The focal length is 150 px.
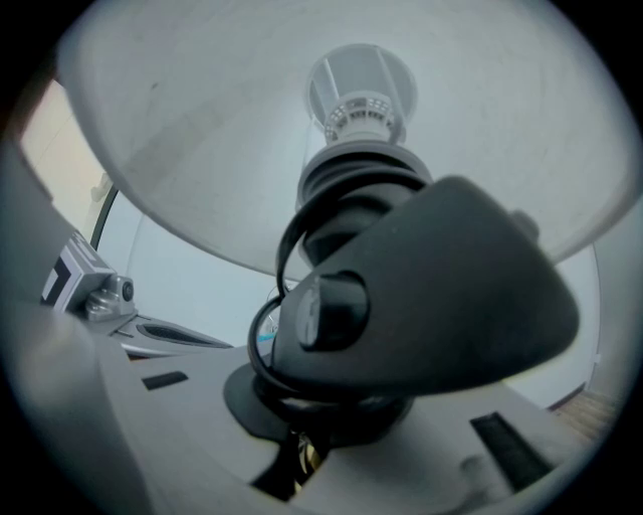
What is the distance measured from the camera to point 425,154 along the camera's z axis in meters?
1.00

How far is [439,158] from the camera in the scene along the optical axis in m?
0.95

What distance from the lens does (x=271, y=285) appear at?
1012 millimetres
